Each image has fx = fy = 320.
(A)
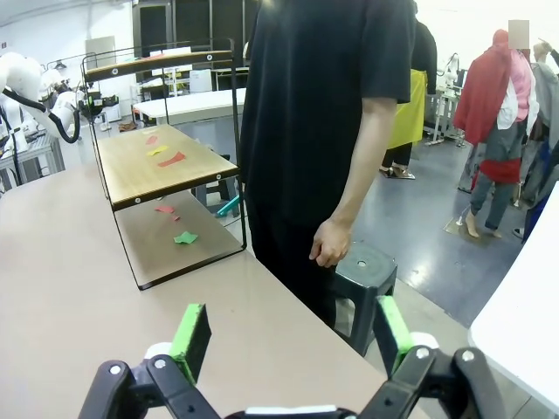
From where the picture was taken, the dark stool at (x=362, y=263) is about 49.2 inches away.
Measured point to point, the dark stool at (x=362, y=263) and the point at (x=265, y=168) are 27.3 inches apart.
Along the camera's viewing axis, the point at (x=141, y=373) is 3.6 inches out.
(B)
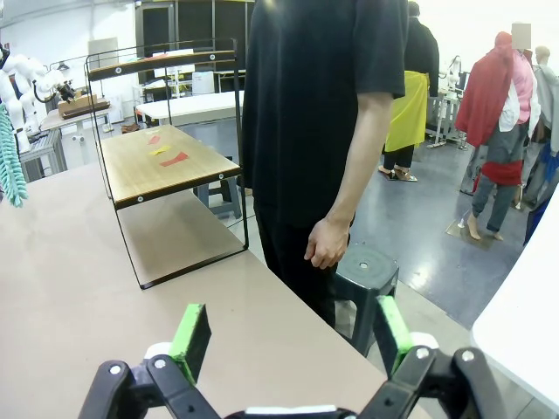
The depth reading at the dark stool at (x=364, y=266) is 48.7 inches.
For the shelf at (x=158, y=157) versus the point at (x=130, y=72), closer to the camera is the point at (x=130, y=72).
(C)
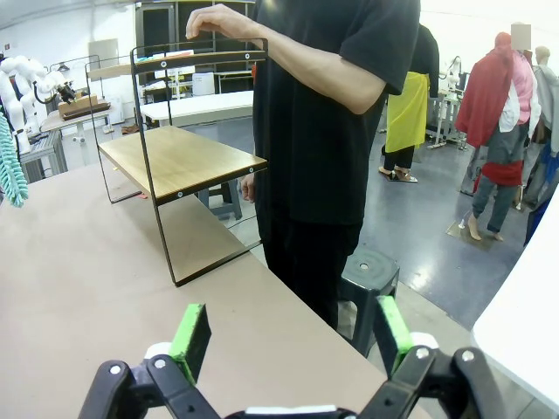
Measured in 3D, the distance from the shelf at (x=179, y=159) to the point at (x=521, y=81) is 84.2 inches.
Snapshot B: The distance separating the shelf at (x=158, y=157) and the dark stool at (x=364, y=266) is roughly 37.3 inches.
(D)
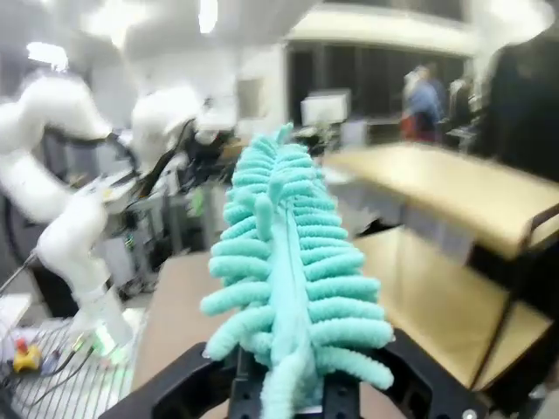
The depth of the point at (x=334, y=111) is 215.3 inches.
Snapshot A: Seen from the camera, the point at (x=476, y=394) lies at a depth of 2.7 inches.
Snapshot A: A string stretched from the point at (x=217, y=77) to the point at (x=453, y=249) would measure 224.3 inches.
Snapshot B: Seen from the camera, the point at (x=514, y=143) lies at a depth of 64.6 inches.
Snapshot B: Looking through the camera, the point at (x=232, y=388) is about 13.2 inches away.
